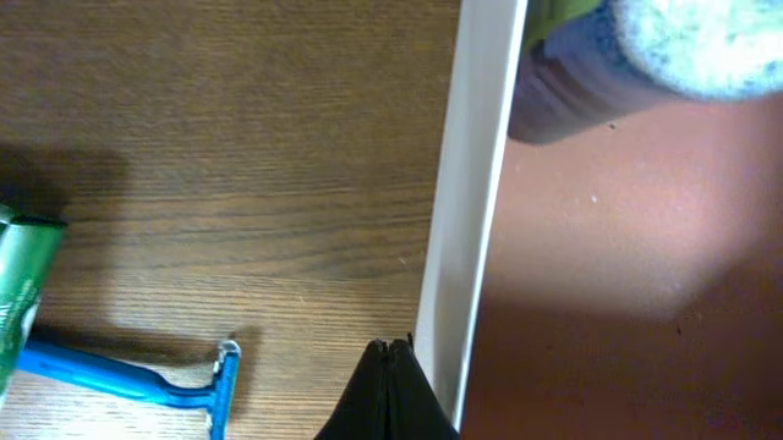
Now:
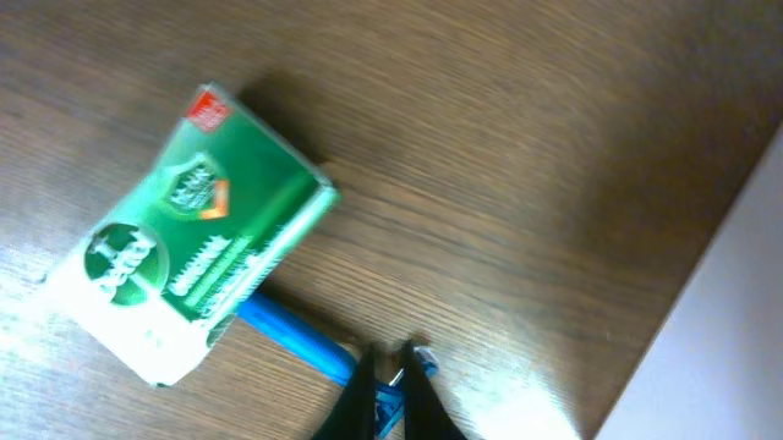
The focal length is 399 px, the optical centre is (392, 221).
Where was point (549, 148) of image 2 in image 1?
[250, 109]
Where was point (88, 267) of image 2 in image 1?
out of view
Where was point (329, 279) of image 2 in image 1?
[117, 308]
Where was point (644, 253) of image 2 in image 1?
[394, 166]
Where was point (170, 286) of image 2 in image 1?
out of view
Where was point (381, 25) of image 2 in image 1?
[55, 70]
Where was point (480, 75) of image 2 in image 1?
[157, 74]
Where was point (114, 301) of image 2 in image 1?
out of view
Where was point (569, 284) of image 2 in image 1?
[336, 226]
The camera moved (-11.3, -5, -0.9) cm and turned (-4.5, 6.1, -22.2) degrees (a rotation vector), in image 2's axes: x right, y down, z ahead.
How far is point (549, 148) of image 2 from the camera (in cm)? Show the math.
Same point in image 1: (250, 109)
Lens distortion: small
Without the rotation = (250, 109) rotated by (4.5, -6.1, 22.2) degrees = (260, 12)
Disparity in x = 260 − 549 = -289 px
Pixels from centre = 260 − 392 = -132 px
Depth = (focal length × move right − pixels from centre × move ahead) / disparity = (399 × (-11.3) − (-132) × (-0.9)) / (-289) = (-4508.7 − 118.8) / (-289) = -4627.5 / (-289) = 16.0 cm
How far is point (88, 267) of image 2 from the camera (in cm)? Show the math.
Same point in image 1: out of view, so can't triangulate
Depth ≈ 12.3 cm
